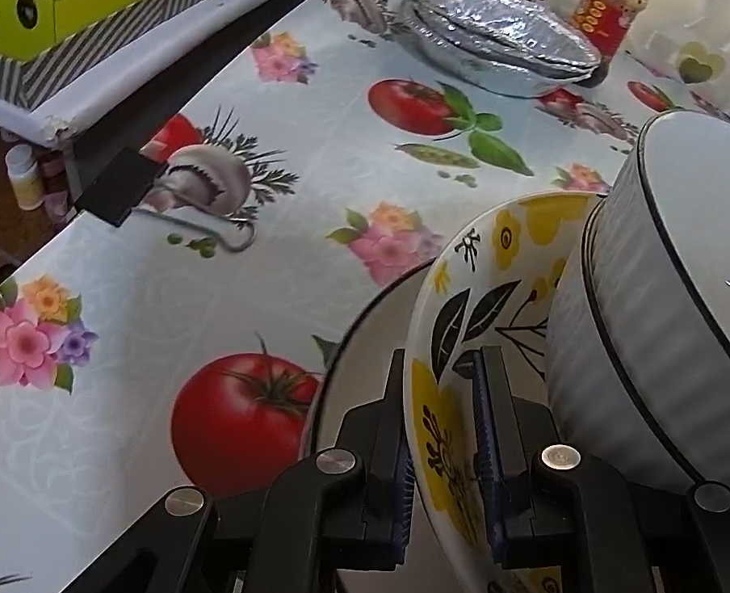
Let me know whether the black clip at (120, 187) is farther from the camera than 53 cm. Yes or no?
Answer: no
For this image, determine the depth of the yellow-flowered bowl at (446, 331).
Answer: 12.1 cm
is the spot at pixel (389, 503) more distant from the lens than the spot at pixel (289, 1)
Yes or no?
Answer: no
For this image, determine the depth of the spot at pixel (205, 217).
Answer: 24.1 cm
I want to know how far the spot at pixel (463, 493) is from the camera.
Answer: 9.5 cm
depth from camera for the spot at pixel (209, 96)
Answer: 28.7 cm
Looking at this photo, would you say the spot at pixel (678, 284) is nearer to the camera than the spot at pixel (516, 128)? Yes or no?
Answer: yes
